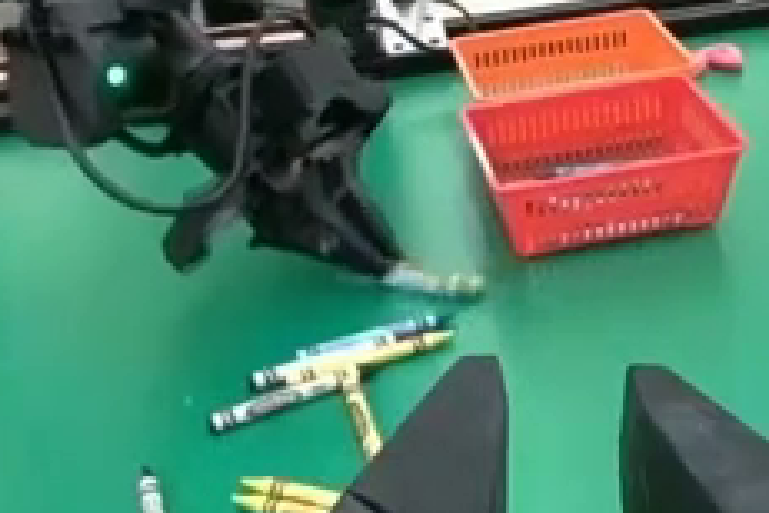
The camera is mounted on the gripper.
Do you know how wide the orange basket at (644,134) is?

around 168 millimetres

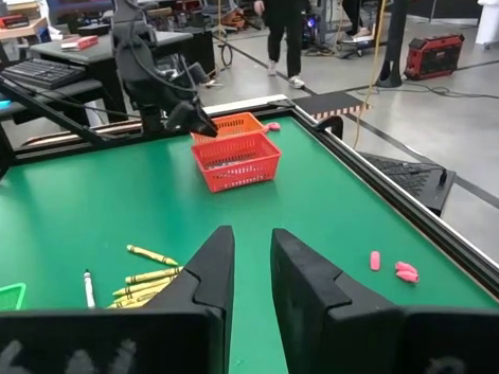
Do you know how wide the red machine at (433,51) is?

around 513 millimetres

